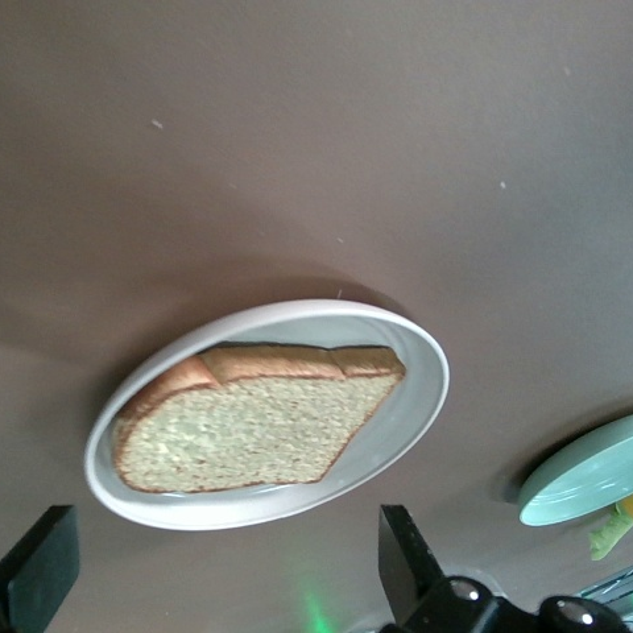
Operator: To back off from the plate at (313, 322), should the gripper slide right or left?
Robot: left
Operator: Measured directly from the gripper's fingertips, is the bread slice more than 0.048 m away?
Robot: yes
